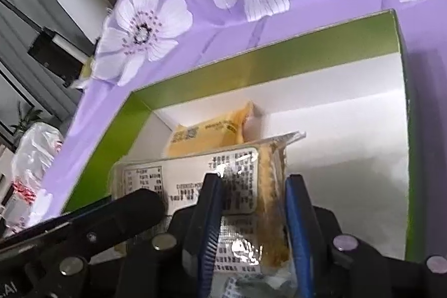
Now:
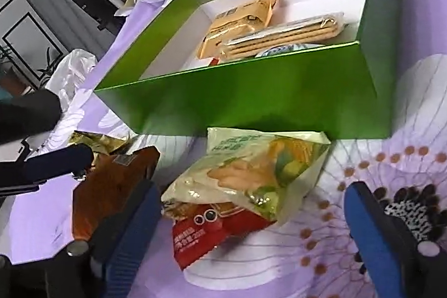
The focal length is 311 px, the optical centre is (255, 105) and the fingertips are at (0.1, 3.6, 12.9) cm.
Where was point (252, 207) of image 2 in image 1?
out of view
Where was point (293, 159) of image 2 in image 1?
out of view
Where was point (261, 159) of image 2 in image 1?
out of view
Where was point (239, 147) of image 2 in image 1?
out of view
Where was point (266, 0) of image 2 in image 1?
[235, 118]
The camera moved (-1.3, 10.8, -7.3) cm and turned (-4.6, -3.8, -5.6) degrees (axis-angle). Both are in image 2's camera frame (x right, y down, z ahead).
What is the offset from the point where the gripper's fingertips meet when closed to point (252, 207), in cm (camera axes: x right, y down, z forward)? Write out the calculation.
Match in image 1: out of view, so can't triangulate
Depth: about 14.2 cm
Right of the camera = (x - centre x) * depth / focal length = (252 - 255) * 14.2 / 311 = -0.1 cm
Down from the camera = (y - centre y) * depth / focal length = (207 - 105) * 14.2 / 311 = 4.7 cm
Offset = (right, down, depth) - fingertips = (-0.1, 4.7, 14.2) - (0.1, 3.6, 12.9) = (-0.2, 1.1, 1.3) cm
Between the fingers? maybe
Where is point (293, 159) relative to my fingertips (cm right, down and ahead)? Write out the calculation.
Match in image 1: out of view, so can't triangulate
Depth: about 17.2 cm
Right of the camera = (x - centre x) * depth / focal length = (293 - 255) * 17.2 / 311 = 2.1 cm
Down from the camera = (y - centre y) * depth / focal length = (159 - 105) * 17.2 / 311 = 3.0 cm
Offset = (right, down, depth) - fingertips = (2.1, 3.0, 17.2) - (0.1, 3.6, 12.9) = (2.0, -0.6, 4.3) cm
Between the fingers? no
